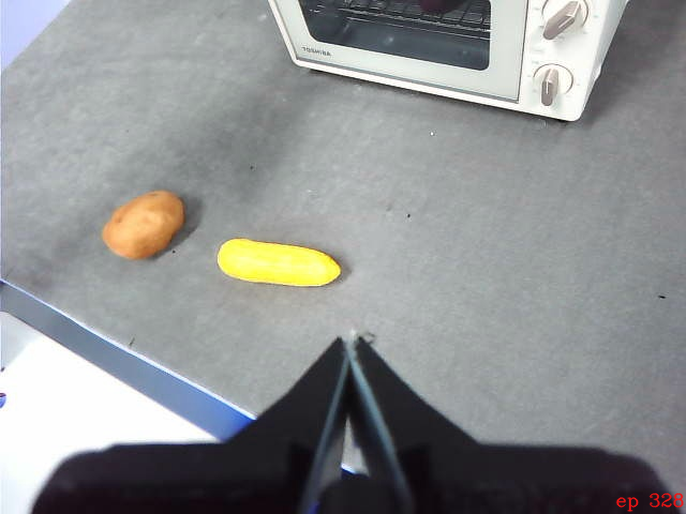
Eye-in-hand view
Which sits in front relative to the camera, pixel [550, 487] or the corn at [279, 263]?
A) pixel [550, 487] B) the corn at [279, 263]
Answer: A
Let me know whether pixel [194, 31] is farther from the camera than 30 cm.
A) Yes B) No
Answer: A
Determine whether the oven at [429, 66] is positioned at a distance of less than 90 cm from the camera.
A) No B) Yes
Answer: B
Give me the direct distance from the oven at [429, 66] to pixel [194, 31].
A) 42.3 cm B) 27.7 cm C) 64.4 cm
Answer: A
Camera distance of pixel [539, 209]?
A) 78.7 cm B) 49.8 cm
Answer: B
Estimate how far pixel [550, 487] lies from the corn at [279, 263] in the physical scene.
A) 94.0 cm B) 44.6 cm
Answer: B
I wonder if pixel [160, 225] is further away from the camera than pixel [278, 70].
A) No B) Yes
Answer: A
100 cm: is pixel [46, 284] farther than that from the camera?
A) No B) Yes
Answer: A
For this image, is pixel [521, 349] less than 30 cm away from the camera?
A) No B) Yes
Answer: A
